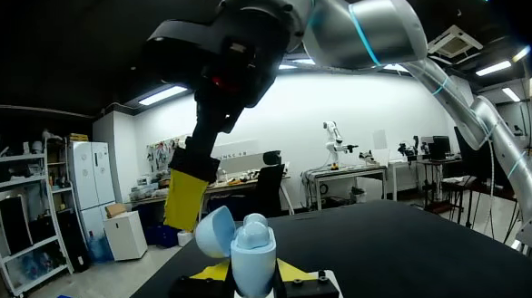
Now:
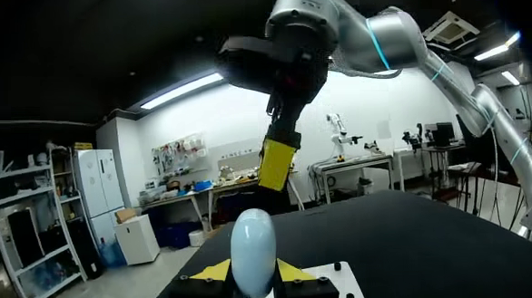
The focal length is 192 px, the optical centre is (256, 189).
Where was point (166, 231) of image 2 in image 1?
[155, 229]
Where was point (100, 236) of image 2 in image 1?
[89, 230]
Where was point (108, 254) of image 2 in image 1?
[96, 249]
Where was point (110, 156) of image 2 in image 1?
[104, 149]
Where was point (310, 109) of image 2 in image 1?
[307, 115]
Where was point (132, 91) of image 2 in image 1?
[131, 86]
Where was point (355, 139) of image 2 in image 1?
[350, 147]
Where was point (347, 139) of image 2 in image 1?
[342, 148]
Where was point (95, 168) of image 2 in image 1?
[89, 160]
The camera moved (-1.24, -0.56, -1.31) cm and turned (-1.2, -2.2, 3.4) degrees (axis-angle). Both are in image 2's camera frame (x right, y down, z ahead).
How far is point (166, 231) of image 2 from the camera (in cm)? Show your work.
Same point in image 1: (155, 229)
Lens distortion: too large to triangulate
Depth by eye ≈ 264.0 cm
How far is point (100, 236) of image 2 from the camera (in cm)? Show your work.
Same point in image 1: (89, 230)
Lens distortion: too large to triangulate
Depth by eye ≈ 215.2 cm
